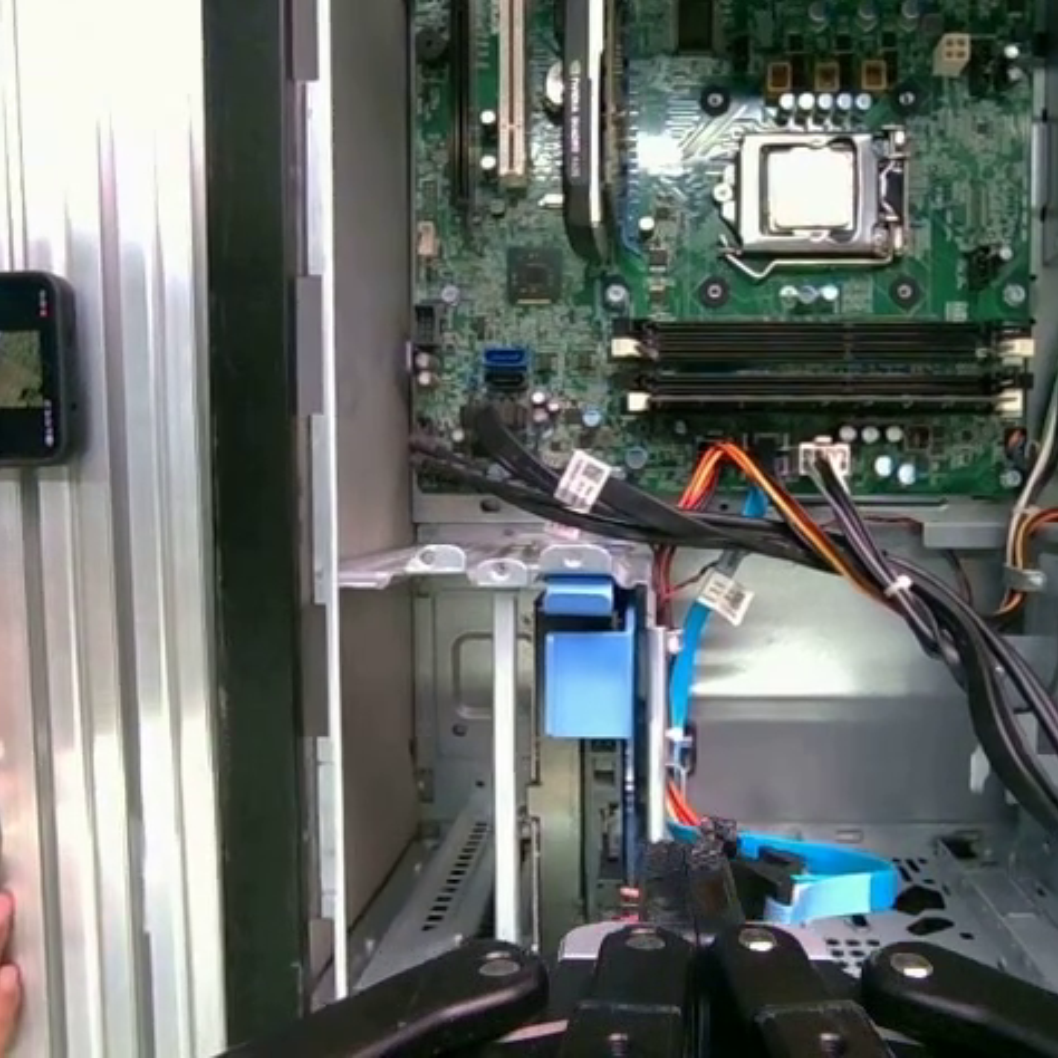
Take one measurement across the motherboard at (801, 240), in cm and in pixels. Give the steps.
Real span ≈ 24.2 cm
Endpoints: (417, 238), (1030, 242)
Span in pixels = √((1030 - 417)² + (242 - 238)²) = 613 px
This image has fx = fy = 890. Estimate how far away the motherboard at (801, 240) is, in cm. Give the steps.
Depth = focal length · real span / span in pixels = 890 · 24.2 / 613 = 35.1 cm
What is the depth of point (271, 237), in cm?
19.5
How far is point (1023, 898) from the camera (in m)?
0.329
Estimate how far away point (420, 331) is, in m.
0.346
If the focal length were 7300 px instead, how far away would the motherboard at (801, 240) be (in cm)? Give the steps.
Depth = focal length · real span / span in pixels = 7300 · 24.2 / 613 = 288.2 cm
